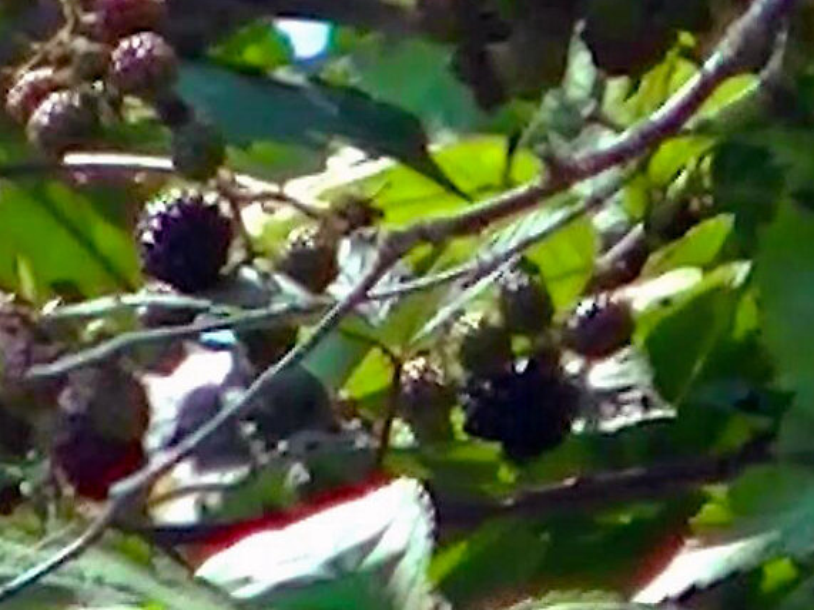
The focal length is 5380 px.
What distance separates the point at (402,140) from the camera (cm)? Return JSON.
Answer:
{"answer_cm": 101.0}
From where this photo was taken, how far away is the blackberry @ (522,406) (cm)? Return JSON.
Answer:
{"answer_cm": 94.0}
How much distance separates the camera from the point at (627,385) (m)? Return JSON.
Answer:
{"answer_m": 0.988}
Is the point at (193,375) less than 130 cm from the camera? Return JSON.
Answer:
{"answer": true}
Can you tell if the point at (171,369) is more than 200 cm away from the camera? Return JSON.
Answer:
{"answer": false}
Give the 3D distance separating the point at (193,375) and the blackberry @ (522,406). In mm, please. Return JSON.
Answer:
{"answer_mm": 69}
